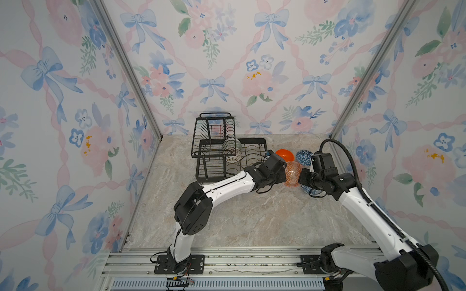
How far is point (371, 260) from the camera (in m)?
0.50
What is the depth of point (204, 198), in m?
0.49
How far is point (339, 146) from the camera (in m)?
0.57
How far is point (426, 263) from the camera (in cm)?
37.4
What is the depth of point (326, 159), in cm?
59.6
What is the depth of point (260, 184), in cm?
61.7
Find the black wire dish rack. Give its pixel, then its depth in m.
(220, 155), 0.813 m
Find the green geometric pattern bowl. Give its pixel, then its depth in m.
(237, 143), 1.104 m
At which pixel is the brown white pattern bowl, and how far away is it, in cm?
(233, 159), 108.5 cm
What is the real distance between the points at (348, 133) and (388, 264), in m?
0.86
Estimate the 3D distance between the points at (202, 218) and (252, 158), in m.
0.67
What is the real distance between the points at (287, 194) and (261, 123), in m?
0.49
